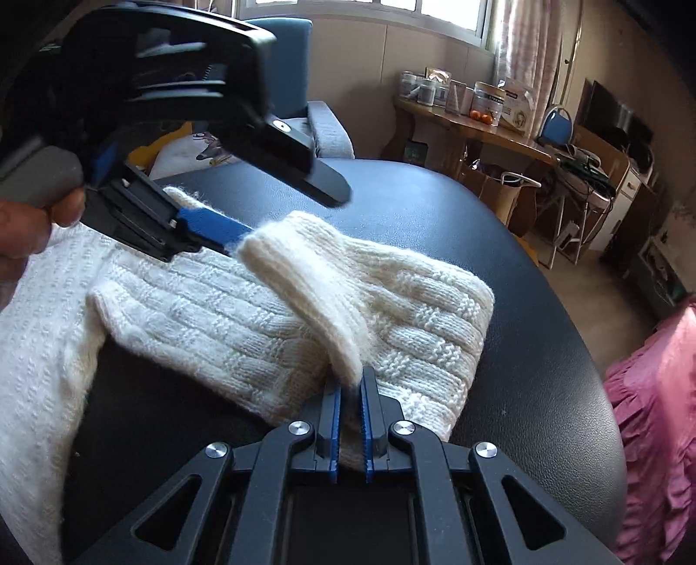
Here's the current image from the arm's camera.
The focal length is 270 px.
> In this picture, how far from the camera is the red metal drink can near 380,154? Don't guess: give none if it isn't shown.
none
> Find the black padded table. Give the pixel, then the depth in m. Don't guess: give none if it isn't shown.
499,243, 0.242 metres
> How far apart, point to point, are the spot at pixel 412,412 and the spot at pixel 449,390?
0.024 metres
